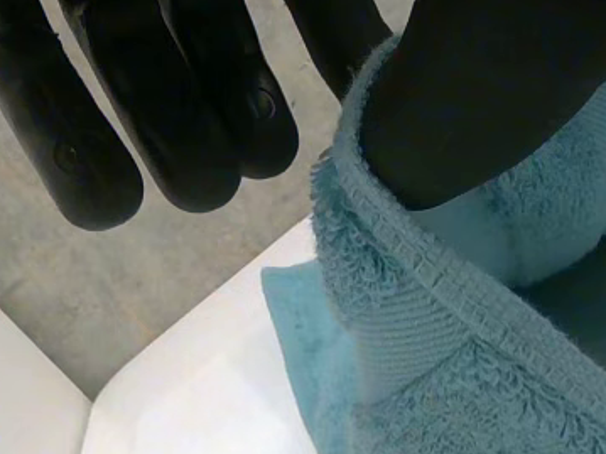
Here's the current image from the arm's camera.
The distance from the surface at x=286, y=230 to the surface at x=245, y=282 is 0.08 m.
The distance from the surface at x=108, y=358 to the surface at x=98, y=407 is 0.06 m.
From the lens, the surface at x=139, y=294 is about 0.68 m away.
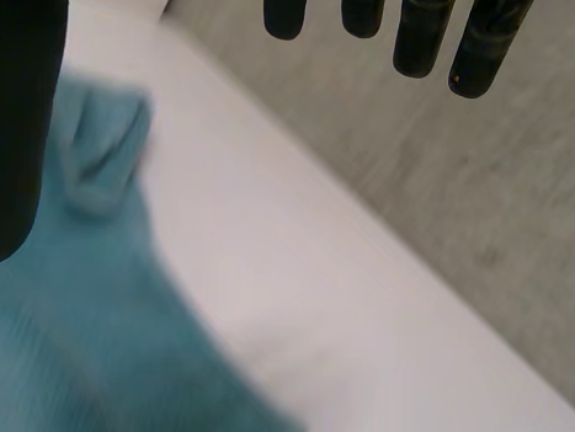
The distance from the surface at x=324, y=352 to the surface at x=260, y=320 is 0.07 m.
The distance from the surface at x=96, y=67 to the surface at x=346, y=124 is 0.39 m.
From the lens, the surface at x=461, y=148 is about 0.68 m away.
